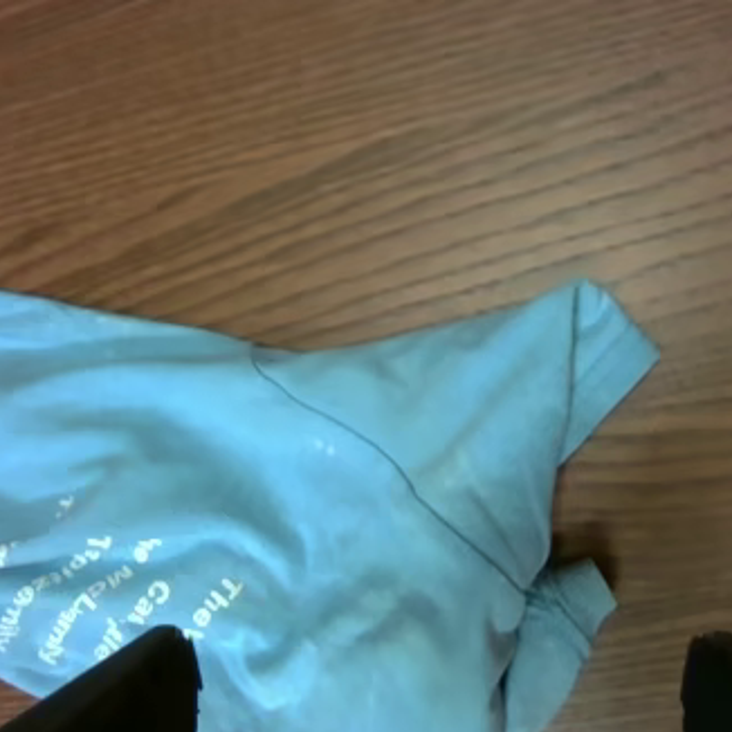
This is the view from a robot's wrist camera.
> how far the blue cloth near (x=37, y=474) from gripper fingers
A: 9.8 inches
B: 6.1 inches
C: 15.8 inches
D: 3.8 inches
A
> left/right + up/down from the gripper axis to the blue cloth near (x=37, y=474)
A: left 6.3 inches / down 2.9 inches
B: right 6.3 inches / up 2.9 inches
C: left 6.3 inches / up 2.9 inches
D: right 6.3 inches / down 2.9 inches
A
